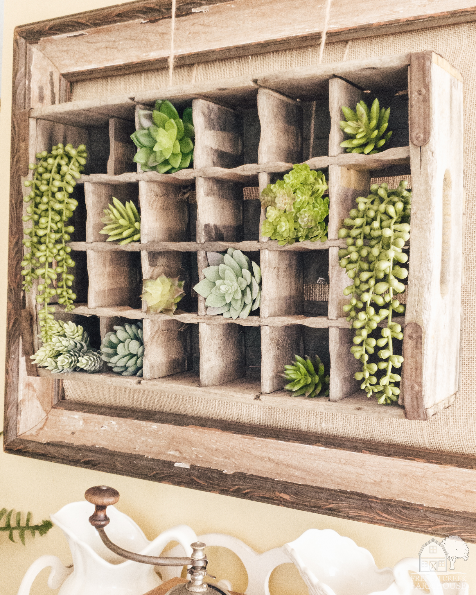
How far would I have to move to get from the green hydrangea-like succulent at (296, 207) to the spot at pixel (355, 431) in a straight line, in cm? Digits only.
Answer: 26
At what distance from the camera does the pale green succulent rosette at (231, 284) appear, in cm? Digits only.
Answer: 86
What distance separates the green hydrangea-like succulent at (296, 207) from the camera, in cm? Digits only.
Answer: 82
